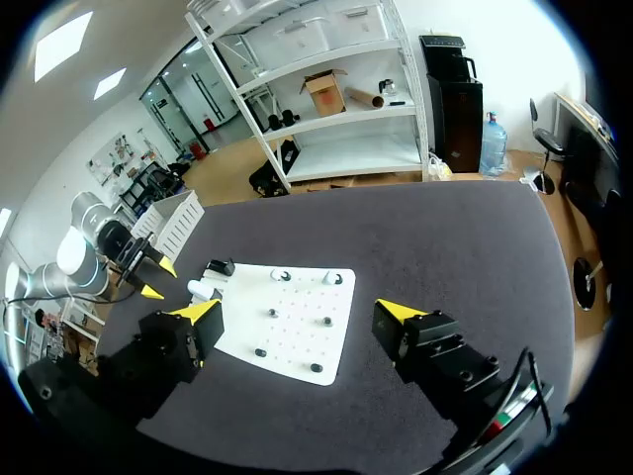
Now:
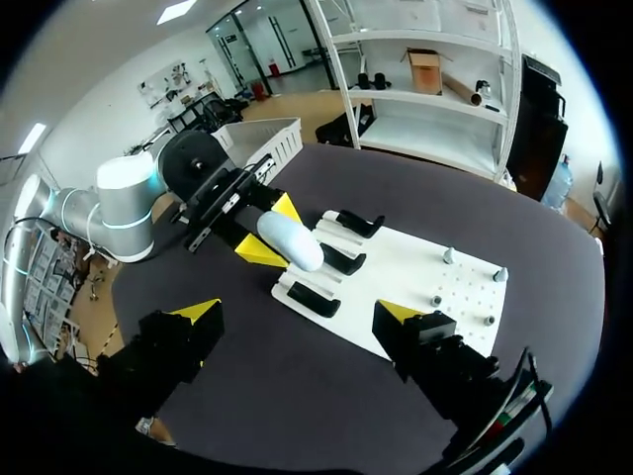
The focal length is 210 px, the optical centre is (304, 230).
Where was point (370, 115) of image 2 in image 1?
[293, 150]
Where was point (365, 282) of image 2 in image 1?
[230, 309]
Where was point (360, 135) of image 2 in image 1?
[286, 172]
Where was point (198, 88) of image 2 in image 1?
[141, 158]
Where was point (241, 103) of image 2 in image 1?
[183, 165]
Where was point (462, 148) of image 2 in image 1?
[384, 152]
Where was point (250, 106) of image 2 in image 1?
[192, 167]
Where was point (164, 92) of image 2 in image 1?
[111, 167]
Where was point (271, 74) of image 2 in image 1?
[207, 130]
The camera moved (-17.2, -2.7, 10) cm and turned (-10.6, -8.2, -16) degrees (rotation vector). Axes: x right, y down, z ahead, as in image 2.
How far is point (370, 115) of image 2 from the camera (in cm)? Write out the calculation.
In image 1: (293, 150)
Lens distortion: too large to triangulate
Depth ~ 163.0 cm
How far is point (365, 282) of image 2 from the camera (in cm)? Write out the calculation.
In image 1: (230, 309)
Lens distortion: too large to triangulate
Depth ~ 24.4 cm
